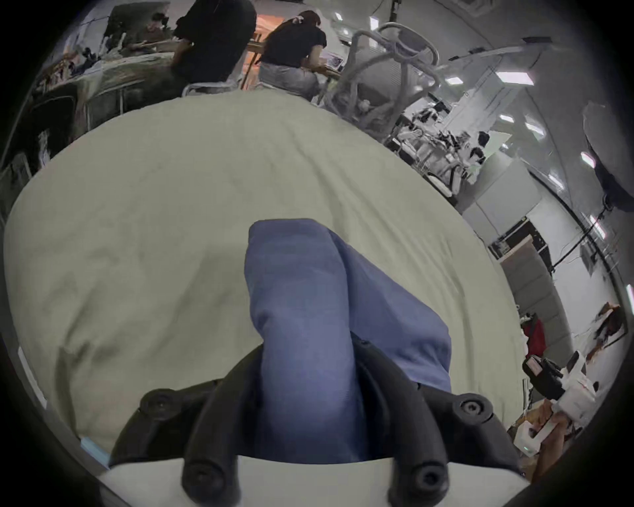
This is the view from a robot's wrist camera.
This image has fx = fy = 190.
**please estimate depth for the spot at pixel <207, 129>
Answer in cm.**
24.3 cm

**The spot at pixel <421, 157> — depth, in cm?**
313.9 cm

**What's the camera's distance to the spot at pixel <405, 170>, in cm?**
70.6 cm

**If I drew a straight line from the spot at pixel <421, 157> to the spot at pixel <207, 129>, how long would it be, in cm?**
410.4 cm

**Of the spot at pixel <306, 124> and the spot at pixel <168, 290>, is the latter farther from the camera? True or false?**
false

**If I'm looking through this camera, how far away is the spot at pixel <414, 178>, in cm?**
71.9 cm

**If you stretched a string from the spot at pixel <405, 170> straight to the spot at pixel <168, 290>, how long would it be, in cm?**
86.4 cm

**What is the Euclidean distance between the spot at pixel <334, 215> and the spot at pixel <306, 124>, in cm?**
39.0 cm

